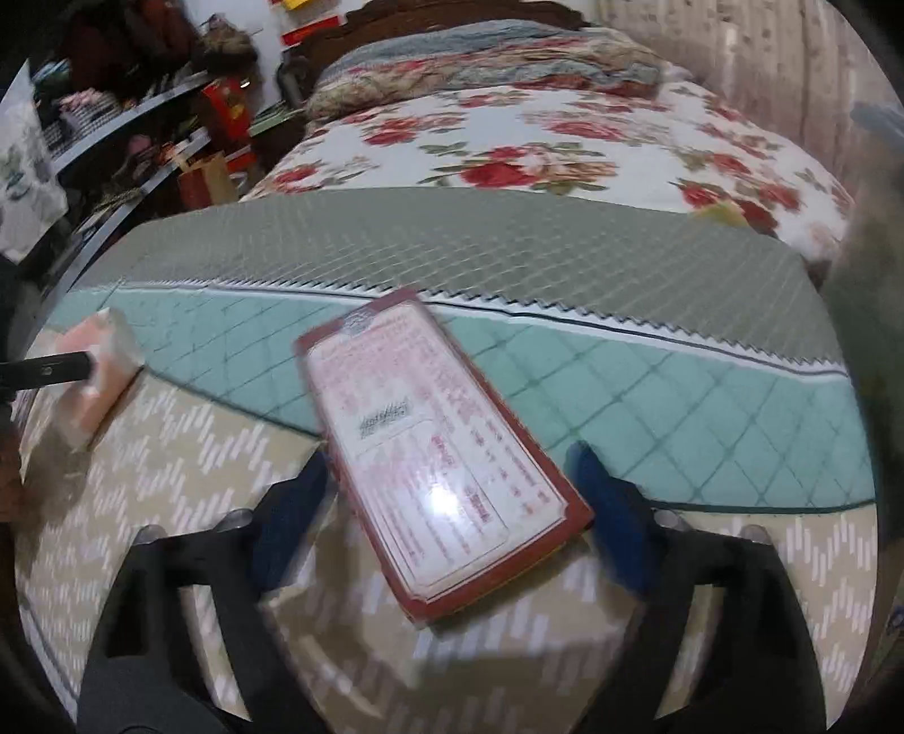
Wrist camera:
**Would the white printed label turn out narrow enough for fingers spreading to 31mm?
A) No
B) Yes**
A) No

**In the wrist camera image, does the white printed label need to be moved right or left to be at the beige patterned cover @ <170, 452>?
A) right
B) left**
B) left

